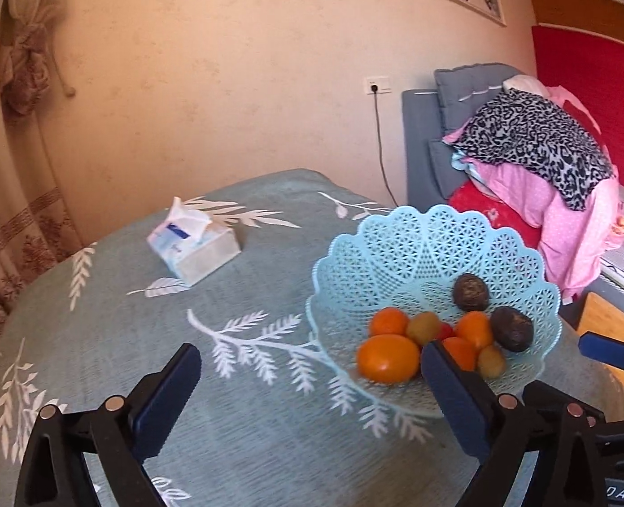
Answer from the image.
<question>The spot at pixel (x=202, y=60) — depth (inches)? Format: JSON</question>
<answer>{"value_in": 32.6}</answer>
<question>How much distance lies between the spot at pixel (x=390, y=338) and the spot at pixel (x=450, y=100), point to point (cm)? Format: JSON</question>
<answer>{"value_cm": 150.5}</answer>
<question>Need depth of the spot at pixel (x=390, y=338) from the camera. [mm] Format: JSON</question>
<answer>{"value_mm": 177}</answer>
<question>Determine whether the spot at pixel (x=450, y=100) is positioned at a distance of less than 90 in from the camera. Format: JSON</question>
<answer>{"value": true}</answer>
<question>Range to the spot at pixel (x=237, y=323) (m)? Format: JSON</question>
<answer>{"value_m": 0.271}</answer>
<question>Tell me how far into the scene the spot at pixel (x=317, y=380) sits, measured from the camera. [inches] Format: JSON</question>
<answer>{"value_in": 8.3}</answer>
